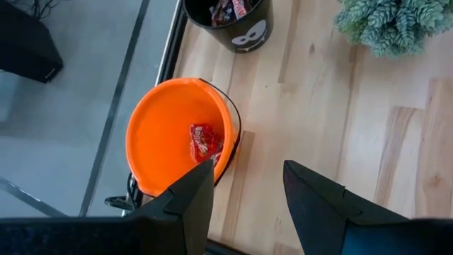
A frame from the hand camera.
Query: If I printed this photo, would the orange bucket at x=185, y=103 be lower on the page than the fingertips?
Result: No.
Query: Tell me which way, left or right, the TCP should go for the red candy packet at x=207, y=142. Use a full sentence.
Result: The red candy packet at x=207, y=142 lies to the gripper's left.
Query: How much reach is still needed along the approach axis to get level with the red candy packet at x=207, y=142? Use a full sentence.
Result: The approach-axis offset between the TCP and the red candy packet at x=207, y=142 is 27.8 cm.
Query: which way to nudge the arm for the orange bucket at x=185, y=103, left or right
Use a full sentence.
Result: The side of the gripper that the orange bucket at x=185, y=103 is on is the left.
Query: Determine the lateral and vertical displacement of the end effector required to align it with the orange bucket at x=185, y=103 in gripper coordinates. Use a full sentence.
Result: The in-plane displacement from the gripper axis to the orange bucket at x=185, y=103 amounts to 8.1 cm left and 3.1 cm down.
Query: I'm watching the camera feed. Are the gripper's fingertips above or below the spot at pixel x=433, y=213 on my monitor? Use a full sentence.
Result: The gripper's fingertips appear above the spot at pixel x=433, y=213 in the 2D image.
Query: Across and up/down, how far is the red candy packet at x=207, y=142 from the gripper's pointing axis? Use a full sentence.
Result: In the end effector's frame, pointing the fingers straight at the red candy packet at x=207, y=142 calls for a shift of 4.9 cm left and 10.4 cm down.
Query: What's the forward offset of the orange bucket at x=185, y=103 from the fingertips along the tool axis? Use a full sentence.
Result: The approach depth from the fingertips to the orange bucket at x=185, y=103 is about 26.5 cm.
